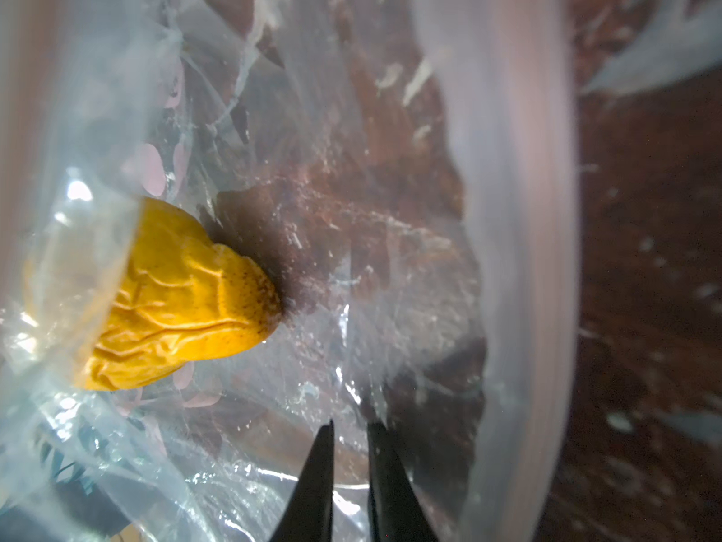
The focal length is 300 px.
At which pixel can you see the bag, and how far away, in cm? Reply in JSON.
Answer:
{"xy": [345, 262], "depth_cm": 8.8}

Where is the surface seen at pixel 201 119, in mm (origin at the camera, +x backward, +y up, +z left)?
(-121, 57, 65)

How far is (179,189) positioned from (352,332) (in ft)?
0.396

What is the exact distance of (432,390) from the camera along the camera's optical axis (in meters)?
0.080

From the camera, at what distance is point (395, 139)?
0.225 ft

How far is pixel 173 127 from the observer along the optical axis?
0.453ft

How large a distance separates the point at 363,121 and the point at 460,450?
0.264 feet

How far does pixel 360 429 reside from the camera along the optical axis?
0.339 ft

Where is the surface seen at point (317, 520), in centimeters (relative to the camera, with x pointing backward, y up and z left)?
(-6.2, -4.7, 0.9)

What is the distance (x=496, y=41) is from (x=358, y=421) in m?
0.101

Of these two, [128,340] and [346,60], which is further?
[128,340]

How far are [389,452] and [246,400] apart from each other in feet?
0.339

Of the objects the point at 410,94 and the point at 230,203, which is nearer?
the point at 410,94

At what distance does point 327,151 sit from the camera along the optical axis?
0.270ft

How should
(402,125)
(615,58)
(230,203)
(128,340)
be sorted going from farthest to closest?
(230,203) > (128,340) > (402,125) > (615,58)

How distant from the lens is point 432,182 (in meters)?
0.066

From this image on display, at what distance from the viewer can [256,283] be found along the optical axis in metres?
0.104

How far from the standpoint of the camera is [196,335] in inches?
3.82

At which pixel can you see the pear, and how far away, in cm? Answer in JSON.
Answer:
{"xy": [178, 300], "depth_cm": 9.4}
